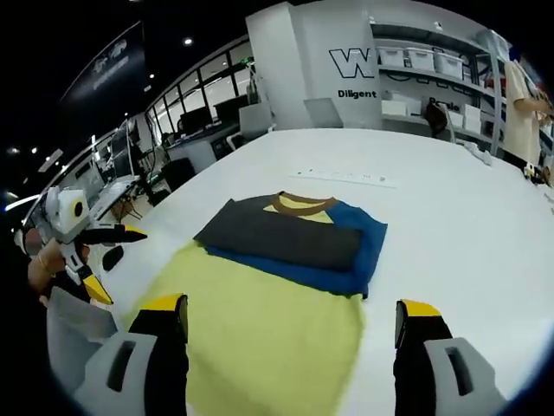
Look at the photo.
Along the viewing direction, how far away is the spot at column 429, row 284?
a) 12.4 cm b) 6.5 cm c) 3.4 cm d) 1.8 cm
a

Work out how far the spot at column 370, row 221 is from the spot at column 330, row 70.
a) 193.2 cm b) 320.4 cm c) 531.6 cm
a

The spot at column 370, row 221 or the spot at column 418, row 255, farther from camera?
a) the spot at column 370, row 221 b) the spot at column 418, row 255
a

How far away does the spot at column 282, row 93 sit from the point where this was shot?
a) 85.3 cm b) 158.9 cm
b

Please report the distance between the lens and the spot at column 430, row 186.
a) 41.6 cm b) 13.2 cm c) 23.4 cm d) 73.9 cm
c

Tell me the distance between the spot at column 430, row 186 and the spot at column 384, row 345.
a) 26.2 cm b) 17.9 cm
a

